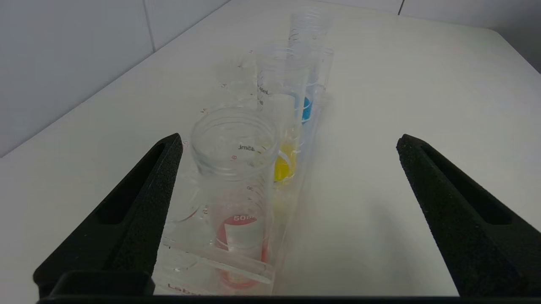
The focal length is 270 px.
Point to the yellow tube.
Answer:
(287, 165)

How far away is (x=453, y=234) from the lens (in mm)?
83

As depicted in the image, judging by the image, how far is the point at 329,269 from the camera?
19.1cm

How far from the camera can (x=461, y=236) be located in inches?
3.11

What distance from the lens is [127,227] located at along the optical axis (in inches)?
2.84

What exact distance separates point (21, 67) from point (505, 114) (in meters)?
0.543

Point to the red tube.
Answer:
[236,169]

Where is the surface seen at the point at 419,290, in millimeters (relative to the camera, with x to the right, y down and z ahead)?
(103, 96, 184)

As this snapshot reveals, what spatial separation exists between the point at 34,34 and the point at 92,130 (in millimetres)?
96

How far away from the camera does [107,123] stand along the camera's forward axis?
28.4cm

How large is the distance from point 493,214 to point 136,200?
10.4cm

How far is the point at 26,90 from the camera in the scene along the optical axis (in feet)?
0.815

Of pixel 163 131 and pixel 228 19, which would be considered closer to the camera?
pixel 163 131

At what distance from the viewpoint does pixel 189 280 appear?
170 millimetres

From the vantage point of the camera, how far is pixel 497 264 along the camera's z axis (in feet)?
0.216

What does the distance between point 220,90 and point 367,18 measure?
1.431 feet

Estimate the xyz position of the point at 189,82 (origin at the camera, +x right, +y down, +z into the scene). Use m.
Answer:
(-0.101, -0.088, 0.354)

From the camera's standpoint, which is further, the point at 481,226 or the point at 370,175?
the point at 370,175

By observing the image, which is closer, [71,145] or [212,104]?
[71,145]
